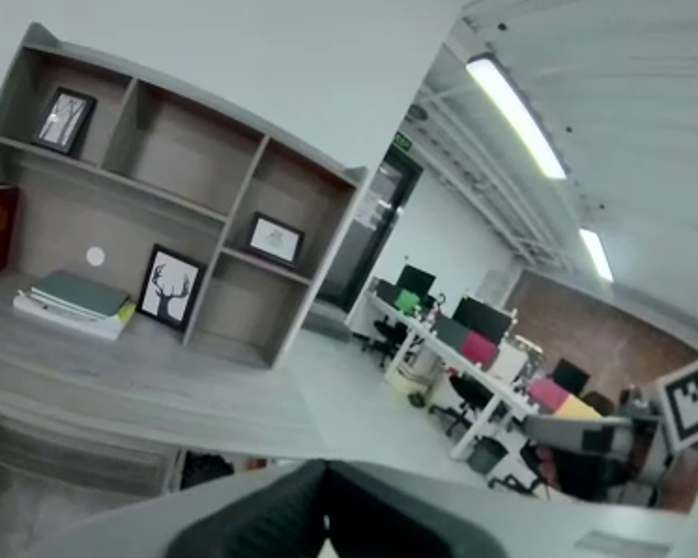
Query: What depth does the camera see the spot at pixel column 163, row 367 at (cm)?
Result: 52.0
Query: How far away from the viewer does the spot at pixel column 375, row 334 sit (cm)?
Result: 431.1
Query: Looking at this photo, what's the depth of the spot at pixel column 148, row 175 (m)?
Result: 0.609
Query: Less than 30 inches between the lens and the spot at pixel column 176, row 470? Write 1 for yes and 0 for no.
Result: 1
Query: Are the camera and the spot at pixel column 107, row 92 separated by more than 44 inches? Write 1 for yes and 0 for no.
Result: 0
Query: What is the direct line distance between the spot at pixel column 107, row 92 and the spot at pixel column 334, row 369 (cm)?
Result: 279.8
